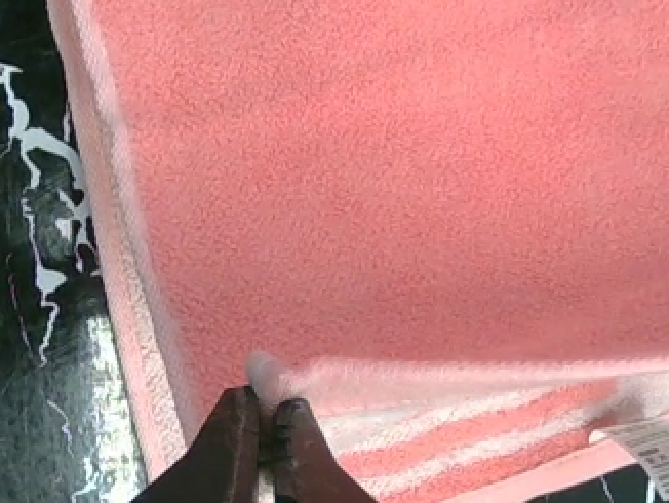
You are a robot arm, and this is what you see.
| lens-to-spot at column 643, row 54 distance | 27 cm |
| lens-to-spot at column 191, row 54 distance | 22 cm |
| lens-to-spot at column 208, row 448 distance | 11 cm |
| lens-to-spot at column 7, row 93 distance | 21 cm |
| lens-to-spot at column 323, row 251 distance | 22 cm |
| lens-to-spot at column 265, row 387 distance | 14 cm |
